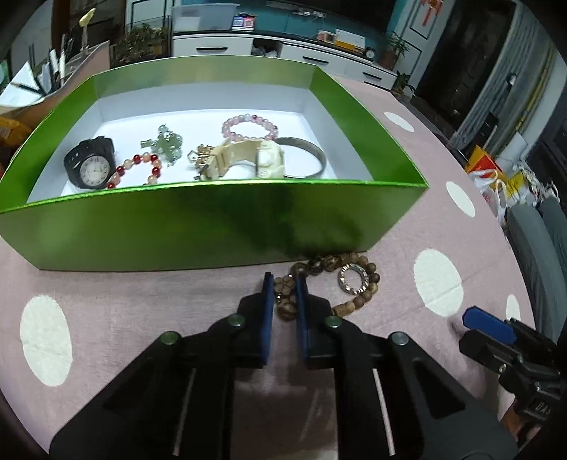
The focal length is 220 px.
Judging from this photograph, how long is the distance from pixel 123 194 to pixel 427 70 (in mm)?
3099

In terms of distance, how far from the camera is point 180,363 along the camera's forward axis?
6.1cm

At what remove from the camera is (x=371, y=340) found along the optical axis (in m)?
0.072

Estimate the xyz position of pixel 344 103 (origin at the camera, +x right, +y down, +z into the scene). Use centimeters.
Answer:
(5.4, -10.7, 16.6)

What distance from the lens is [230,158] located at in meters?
0.171

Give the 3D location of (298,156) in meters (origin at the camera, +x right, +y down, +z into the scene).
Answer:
(0.014, -0.065, 0.201)

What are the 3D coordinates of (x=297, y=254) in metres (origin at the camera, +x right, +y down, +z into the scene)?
(0.009, 0.018, 0.131)

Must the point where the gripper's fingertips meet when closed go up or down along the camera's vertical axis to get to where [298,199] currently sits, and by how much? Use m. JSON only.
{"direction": "up", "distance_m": 0.045}

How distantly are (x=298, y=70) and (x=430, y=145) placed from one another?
296 mm

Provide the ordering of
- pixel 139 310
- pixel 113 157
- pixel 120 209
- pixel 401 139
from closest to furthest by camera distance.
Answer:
pixel 120 209 < pixel 139 310 < pixel 113 157 < pixel 401 139

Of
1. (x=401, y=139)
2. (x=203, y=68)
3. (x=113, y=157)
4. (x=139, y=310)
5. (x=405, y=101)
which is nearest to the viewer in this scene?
(x=139, y=310)

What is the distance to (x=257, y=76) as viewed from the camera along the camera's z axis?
0.203 metres

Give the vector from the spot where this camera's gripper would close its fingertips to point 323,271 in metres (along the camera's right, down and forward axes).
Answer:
(0.027, -0.003, 0.010)

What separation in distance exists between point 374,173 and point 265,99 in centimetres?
17.0

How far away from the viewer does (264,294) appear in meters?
0.099

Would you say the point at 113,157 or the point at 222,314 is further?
the point at 113,157

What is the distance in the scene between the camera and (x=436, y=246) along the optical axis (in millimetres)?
179

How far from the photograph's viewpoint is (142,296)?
0.105m

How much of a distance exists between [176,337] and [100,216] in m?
0.057

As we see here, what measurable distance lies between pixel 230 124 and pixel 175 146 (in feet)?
0.222

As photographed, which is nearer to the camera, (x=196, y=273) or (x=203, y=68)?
(x=196, y=273)

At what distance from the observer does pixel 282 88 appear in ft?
0.735

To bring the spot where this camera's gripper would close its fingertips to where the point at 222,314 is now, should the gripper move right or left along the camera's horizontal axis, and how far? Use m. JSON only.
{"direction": "left", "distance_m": 0.035}

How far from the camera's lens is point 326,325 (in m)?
0.075

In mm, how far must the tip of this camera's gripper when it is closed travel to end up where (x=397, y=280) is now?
91

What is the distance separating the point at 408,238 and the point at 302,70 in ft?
0.704

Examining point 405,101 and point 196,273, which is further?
point 405,101
